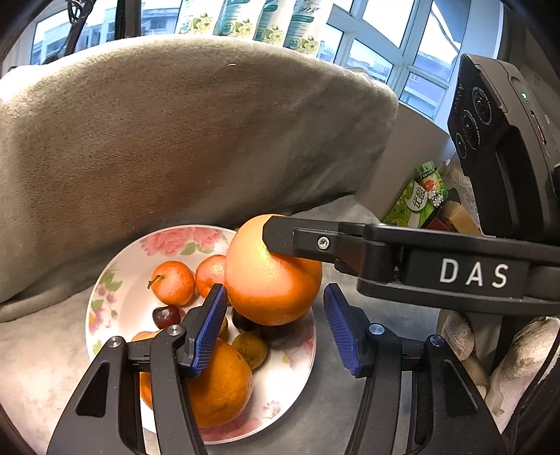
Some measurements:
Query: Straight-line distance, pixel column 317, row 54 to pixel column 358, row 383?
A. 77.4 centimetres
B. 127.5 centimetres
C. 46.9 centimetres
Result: C. 46.9 centimetres
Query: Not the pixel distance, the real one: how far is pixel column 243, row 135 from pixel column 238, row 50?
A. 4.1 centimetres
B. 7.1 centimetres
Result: B. 7.1 centimetres
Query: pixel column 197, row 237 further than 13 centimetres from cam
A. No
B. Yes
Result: B. Yes
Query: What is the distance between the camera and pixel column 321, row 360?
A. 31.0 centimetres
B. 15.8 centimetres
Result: B. 15.8 centimetres
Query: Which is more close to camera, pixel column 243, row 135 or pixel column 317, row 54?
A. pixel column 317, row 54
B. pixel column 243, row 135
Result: B. pixel column 243, row 135
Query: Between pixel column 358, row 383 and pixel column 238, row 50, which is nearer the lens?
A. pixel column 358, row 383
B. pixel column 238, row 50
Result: B. pixel column 238, row 50
